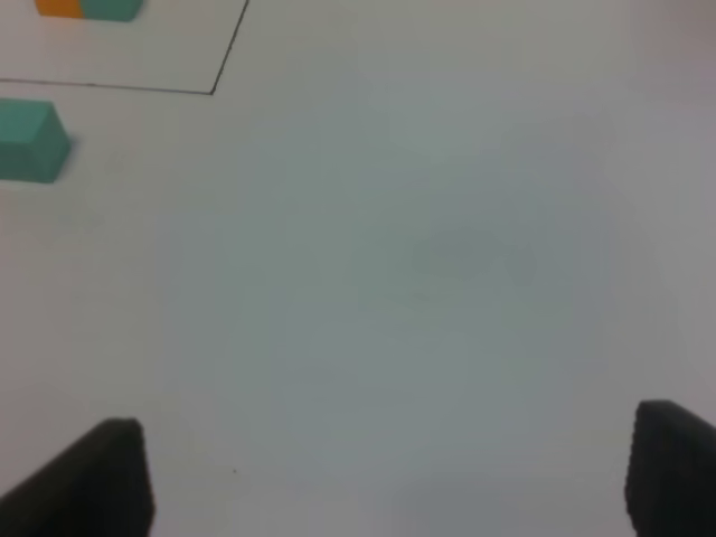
With respect to the gripper tips, the lateral displacement of the teal cube at x=27, y=139 is 21.0 centimeters to the left.
Along the tool axis, the teal cube at x=27, y=139 sits beyond the tool tip by 35.6 centimeters.
